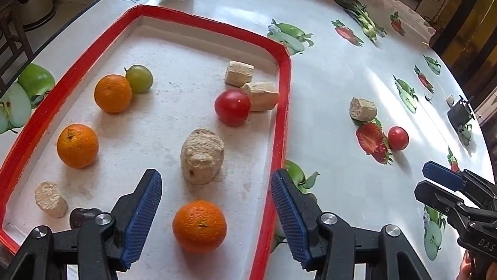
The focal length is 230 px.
For my lab report, what is the width of the red tomato seen at column 232, row 105? Give it in inches.
1.2 inches
Find the true width of the small beige chunk seen at column 203, row 149. Give it in inches.
1.3 inches
Between the small beige chunk seen at column 203, row 149 and the red tomato seen at column 232, row 105, which is at greater depth?
the red tomato
Give me the range from the camera to the orange seen at column 199, row 224. Give it in inches.
5.2 inches
